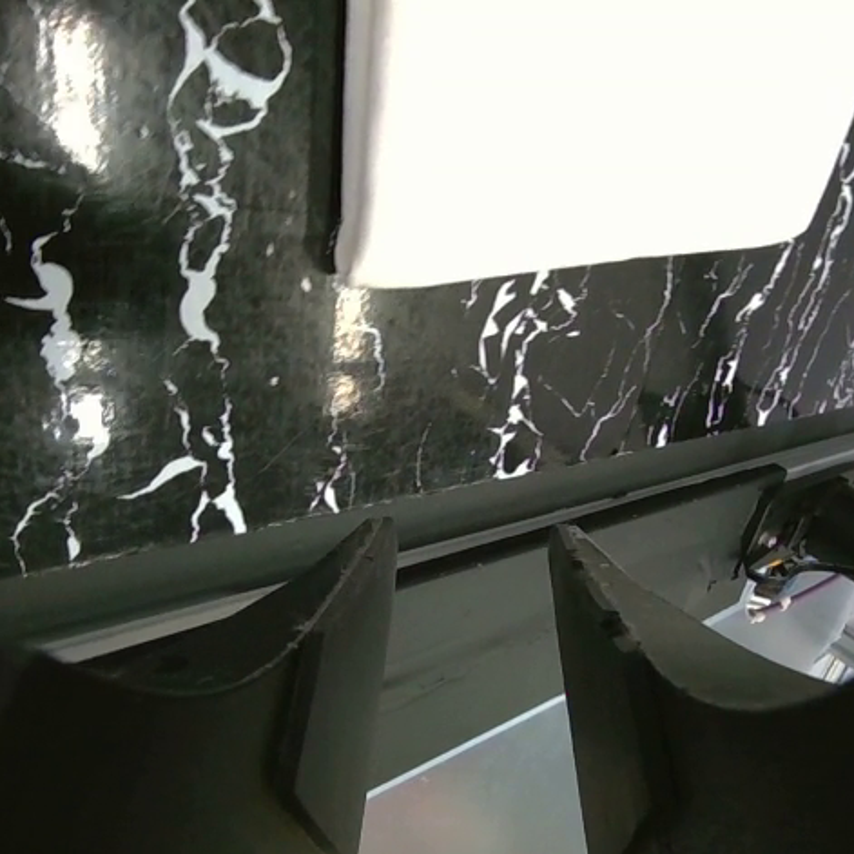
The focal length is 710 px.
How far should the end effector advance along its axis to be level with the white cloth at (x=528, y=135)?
It's 12.5 centimeters.
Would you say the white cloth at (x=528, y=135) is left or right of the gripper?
It's right for the white cloth at (x=528, y=135).
